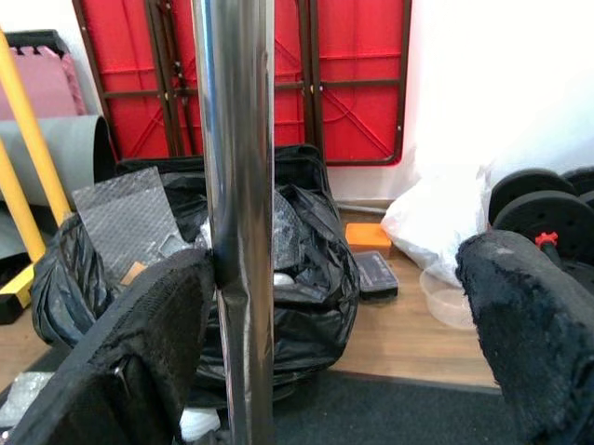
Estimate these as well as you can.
What's the distance to the surface at <235, 346> from the camera position, in cm? Answer in JSON. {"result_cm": 11.9}
What's the distance to the surface at <477, 422> from the camera position, in cm? Answer in JSON. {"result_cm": 56.3}
What's the distance to the pole @ <236, 231> from the camera position, in cm? Answer in JSON. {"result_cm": 10.1}
What's the distance to the surface at <499, 68> from the camera position, in cm? Answer in JSON. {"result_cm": 98.0}
What's the distance to the surface at <116, 193> from the camera position, in cm? Answer in JSON. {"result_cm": 67.2}
What's the distance to the surface at <420, 382> from the camera position, in cm? Answer in JSON. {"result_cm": 63.6}
